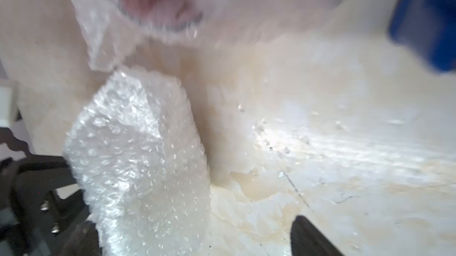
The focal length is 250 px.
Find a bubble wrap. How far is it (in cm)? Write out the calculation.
Pixel: (135, 155)
Opposite edges: (83, 193), (203, 148)
Size in the image = sqrt((203 - 83)**2 + (193 - 148)**2) = 128 px
Real size ~ 8.6 cm
Depth = focal length * real size / size in the image = 250 * 8.6 / 128 = 16.8 cm
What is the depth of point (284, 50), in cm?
16.3
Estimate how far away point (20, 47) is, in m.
0.428
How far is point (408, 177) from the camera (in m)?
0.143
